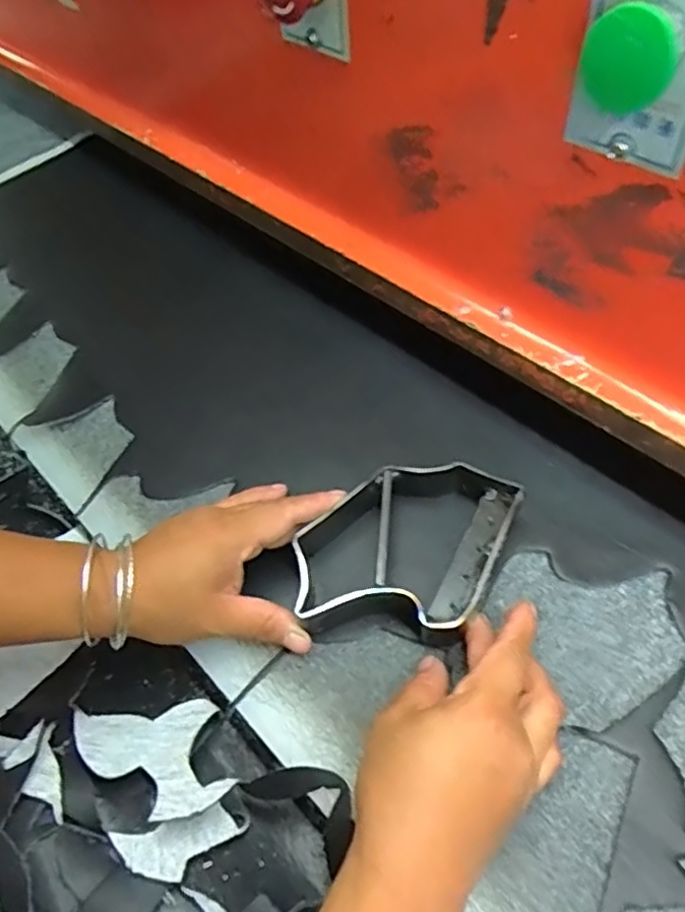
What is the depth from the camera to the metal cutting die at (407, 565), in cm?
38.8
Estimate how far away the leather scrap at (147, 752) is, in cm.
36.2
